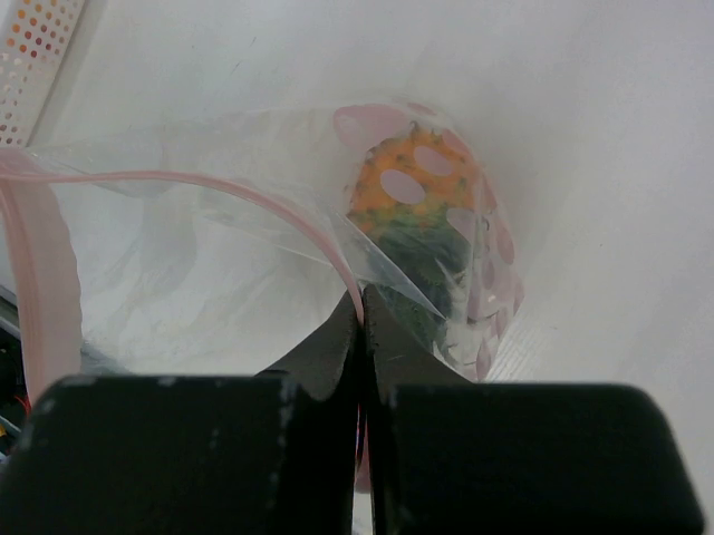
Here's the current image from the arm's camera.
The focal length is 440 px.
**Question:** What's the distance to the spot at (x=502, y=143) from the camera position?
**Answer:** approx. 37 cm

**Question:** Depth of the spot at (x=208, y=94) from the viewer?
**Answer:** approx. 39 cm

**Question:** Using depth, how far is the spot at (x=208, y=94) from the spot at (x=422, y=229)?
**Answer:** approx. 23 cm

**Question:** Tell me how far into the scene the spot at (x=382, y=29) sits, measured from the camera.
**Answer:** approx. 37 cm

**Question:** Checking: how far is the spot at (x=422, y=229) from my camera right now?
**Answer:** approx. 37 cm

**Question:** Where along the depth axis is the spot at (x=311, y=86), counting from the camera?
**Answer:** approx. 38 cm

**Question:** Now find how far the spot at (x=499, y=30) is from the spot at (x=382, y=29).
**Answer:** approx. 10 cm

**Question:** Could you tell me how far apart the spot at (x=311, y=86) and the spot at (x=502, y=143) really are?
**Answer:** approx. 17 cm

